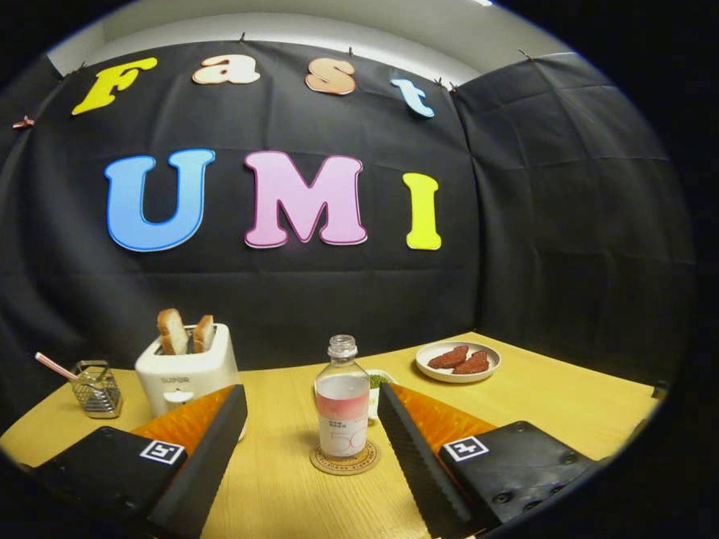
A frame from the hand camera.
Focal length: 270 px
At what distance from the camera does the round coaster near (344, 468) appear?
approx. 9.2 in
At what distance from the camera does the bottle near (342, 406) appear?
approx. 9.0 in
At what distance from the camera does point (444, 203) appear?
approx. 36.8 in
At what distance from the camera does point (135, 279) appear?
approx. 17.7 in
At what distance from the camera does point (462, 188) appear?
approx. 39.6 in
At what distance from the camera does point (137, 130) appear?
approx. 16.7 in
